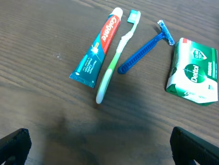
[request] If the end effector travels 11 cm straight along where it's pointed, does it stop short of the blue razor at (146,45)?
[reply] yes
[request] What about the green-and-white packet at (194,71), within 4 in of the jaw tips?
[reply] no
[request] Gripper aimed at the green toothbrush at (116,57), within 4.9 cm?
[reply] yes
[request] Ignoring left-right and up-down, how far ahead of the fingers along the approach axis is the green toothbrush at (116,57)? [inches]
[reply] It's 5.5 in.
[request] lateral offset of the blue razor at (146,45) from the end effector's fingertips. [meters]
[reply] Estimate: 0.077 m right.
